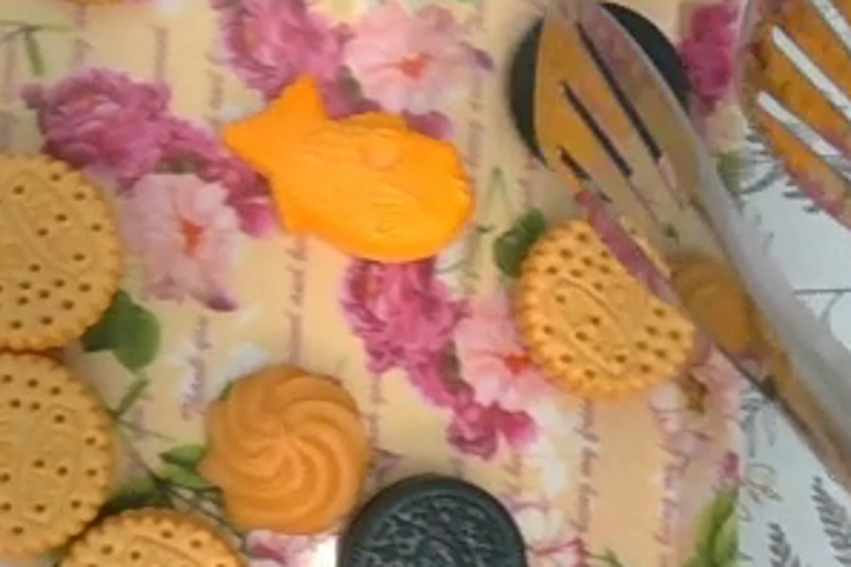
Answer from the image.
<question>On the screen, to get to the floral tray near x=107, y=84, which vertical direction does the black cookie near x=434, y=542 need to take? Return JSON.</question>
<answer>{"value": "up"}</answer>
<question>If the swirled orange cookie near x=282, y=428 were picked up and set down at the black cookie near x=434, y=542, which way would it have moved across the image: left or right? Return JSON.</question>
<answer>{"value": "right"}</answer>
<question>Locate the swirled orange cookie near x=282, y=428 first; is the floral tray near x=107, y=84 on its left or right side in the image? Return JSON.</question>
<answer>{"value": "left"}</answer>
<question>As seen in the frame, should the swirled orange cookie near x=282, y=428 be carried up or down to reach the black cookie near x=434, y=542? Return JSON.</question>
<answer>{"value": "down"}</answer>
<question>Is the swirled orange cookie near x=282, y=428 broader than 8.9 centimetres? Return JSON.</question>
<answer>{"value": false}</answer>
